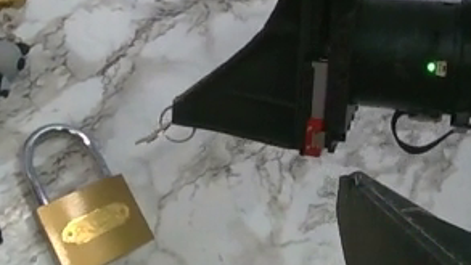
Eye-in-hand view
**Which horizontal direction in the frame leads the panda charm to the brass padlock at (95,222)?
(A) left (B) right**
(B)

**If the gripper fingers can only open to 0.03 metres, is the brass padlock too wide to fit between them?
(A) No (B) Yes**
(B)

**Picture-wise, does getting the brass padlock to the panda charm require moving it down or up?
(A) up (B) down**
(A)

